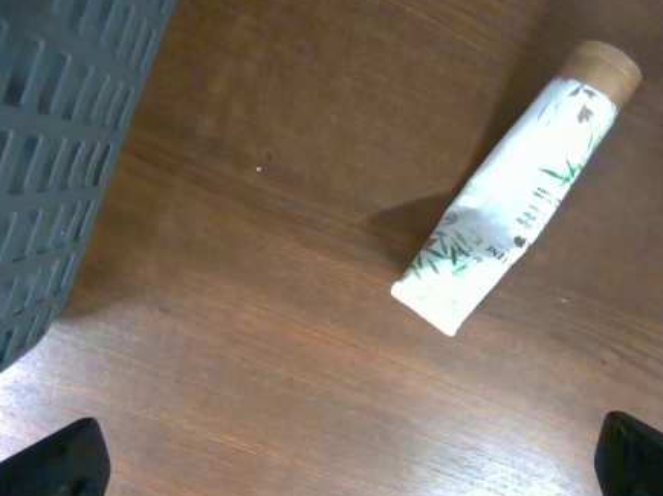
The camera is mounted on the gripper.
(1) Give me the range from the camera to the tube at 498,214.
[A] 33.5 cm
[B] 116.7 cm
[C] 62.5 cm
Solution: [A] 33.5 cm
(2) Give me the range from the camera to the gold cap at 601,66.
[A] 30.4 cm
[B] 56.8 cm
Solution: [A] 30.4 cm
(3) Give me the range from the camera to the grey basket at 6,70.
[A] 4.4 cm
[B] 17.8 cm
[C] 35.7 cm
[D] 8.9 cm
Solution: [B] 17.8 cm
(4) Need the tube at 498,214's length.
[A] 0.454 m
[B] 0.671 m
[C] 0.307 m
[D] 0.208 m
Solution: [D] 0.208 m
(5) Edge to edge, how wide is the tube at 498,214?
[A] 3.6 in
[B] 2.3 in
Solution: [B] 2.3 in
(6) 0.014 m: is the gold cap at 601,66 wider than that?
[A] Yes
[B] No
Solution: [A] Yes
